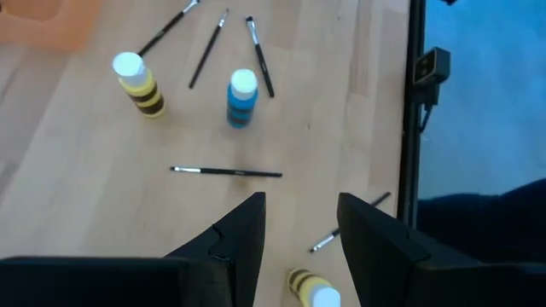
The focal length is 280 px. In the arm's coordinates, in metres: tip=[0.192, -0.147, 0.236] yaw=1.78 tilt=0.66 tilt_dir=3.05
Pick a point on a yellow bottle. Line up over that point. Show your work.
Yellow bottle: pixel (314, 290)
Spot straight below the gripper: (240, 225)
Error right in the picture ≈ 0.062 m
Error up in the picture ≈ -0.061 m
Picture right, in the arm's axes = (cos(yaw), sin(yaw)) = (cos(1.78), sin(1.78)) = (-0.208, 0.978)
Picture up, in the arm's axes = (-sin(yaw), cos(yaw)) = (-0.978, -0.208)
Move = error right × picture right + error up × picture up = 0.062 × (-0.208, 0.978) + (-0.061) × (-0.978, -0.208) = (0.047, 0.073) m
Target = tip + move = (0.192, -0.147) + (0.047, 0.073) = (0.239, -0.074) m
Length of the move = √(0.047² + 0.073²) = 0.087 m
Lined up before the move (within 0.02 m)? 0.087 ≥ 0.02, so no
